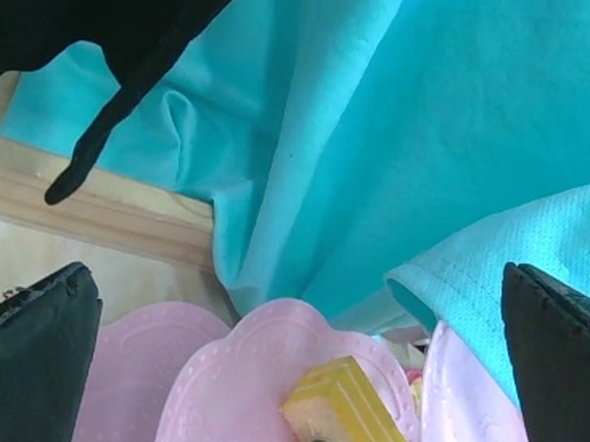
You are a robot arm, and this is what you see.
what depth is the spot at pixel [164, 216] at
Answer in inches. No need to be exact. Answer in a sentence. From the viewpoint of this photo, the spot at pixel [164, 216] is 15 in away.
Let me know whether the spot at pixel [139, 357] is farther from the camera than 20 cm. Yes.
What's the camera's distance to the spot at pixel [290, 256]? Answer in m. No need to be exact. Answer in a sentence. From the lens, the spot at pixel [290, 256] is about 0.40 m away.
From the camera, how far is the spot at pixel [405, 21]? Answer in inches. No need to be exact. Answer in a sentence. From where the picture was taken, the spot at pixel [405, 21] is about 13 in away.
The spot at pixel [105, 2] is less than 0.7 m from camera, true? Yes.
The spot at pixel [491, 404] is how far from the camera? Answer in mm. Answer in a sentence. In camera coordinates, the spot at pixel [491, 404] has a depth of 234 mm.
